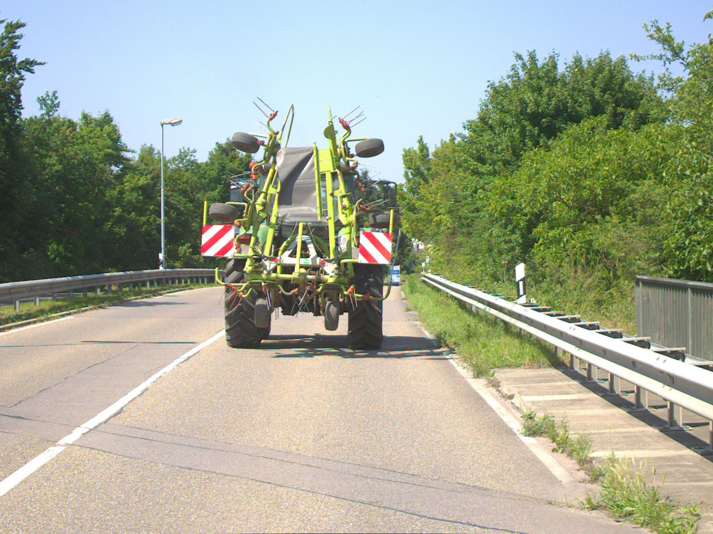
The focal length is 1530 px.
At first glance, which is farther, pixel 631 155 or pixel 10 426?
pixel 631 155

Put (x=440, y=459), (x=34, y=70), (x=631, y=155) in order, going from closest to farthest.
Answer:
(x=440, y=459) < (x=631, y=155) < (x=34, y=70)

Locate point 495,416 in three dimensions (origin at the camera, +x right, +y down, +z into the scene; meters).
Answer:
(1.25, 1.34, 13.75)

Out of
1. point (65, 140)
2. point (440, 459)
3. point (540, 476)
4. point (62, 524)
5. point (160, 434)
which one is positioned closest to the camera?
point (62, 524)

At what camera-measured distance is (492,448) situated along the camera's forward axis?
11.6m

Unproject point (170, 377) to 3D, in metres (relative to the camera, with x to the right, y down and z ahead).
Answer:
(-2.12, 1.26, 17.43)

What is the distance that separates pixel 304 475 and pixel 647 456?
2.42 meters

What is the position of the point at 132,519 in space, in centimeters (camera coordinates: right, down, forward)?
(-123, 138, 838)

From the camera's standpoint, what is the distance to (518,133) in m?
40.2

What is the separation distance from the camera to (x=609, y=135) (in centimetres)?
3402

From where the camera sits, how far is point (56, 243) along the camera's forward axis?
6029cm

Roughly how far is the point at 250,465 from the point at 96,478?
1.11 m

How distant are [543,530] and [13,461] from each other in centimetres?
413

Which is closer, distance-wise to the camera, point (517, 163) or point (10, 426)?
point (10, 426)

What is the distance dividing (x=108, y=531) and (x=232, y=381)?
8934 millimetres

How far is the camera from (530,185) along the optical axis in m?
33.5

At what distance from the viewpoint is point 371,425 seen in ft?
43.2

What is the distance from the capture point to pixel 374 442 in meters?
11.9

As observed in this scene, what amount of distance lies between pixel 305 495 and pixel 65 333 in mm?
16678

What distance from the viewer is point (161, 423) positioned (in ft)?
42.5

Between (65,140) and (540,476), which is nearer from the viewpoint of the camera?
(540,476)

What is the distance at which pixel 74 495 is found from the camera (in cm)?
909

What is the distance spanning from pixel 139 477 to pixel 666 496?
11.4ft
